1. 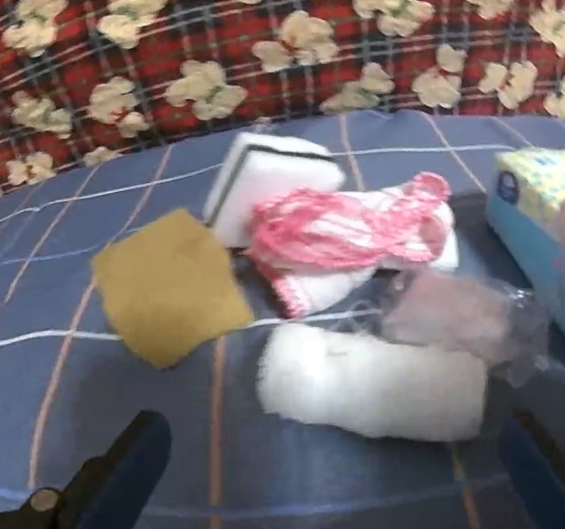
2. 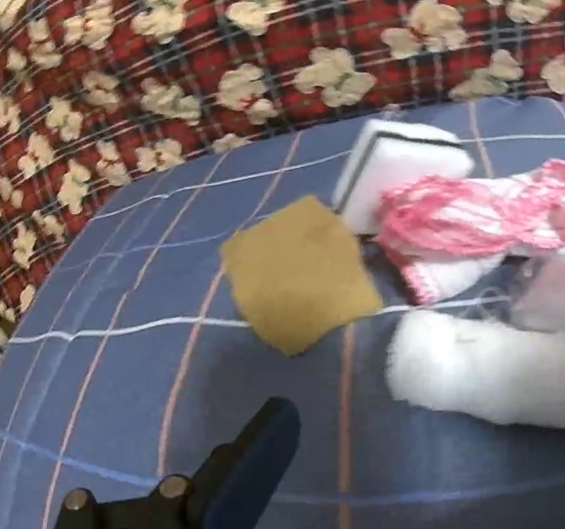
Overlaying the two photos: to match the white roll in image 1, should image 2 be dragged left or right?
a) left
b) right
a)
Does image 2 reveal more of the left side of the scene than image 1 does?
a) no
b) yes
b)
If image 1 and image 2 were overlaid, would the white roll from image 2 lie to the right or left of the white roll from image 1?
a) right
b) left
a)
